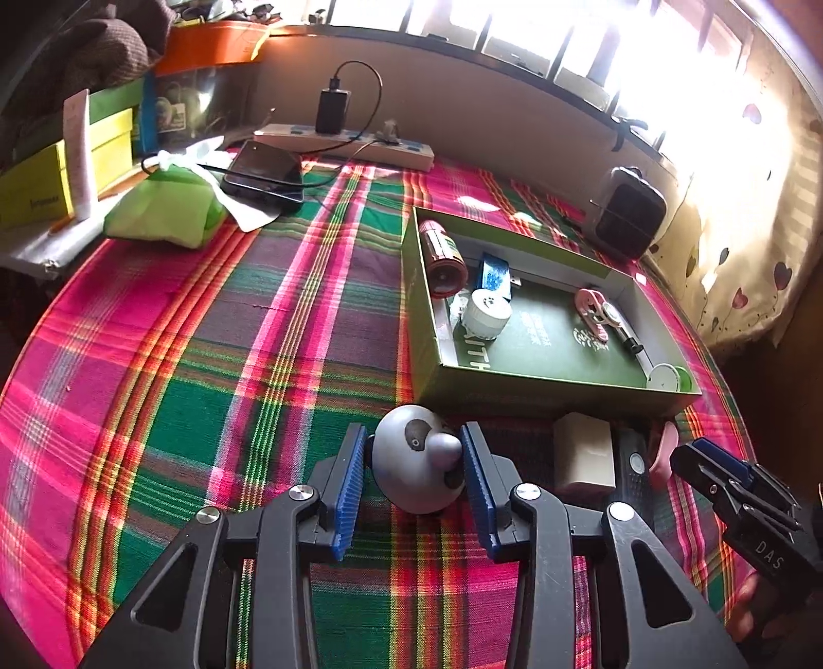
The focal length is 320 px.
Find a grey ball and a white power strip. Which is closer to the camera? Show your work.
Grey ball: pixel (419, 465), depth ≈ 10.3 cm
White power strip: pixel (403, 154), depth ≈ 36.7 cm
Compare the depths: 10.3 < 36.7
Closer: grey ball
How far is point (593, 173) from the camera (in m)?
0.48
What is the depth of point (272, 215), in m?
0.22
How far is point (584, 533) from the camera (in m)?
0.06
